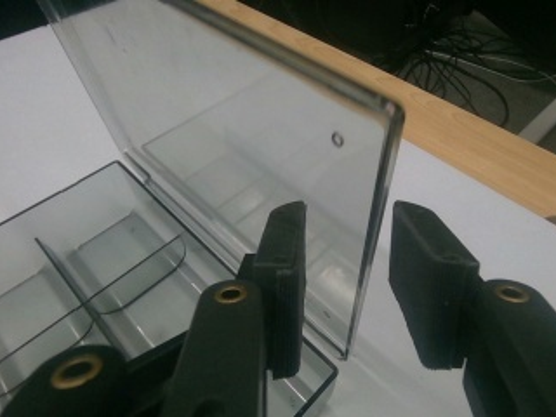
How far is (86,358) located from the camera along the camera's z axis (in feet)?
0.193

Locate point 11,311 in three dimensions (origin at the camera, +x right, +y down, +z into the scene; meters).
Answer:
(-0.151, 0.059, 0.227)

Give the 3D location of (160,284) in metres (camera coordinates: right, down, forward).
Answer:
(-0.069, 0.045, 0.232)

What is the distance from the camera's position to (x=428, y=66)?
1589 millimetres

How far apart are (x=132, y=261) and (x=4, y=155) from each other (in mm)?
165

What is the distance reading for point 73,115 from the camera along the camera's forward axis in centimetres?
34.7

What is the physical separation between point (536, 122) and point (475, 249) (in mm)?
1387

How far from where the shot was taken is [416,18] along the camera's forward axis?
1.573 meters

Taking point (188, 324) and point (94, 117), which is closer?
point (188, 324)

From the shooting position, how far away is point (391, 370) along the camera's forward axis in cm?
19.3

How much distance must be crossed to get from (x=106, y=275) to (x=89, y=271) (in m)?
0.012

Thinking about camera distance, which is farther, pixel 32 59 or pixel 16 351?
pixel 32 59

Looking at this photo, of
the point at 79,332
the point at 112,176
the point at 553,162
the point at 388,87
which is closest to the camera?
the point at 79,332

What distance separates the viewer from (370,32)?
1415 millimetres

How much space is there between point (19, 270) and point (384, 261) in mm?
218

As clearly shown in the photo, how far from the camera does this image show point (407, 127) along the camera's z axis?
34.2 centimetres

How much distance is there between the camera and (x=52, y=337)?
215mm
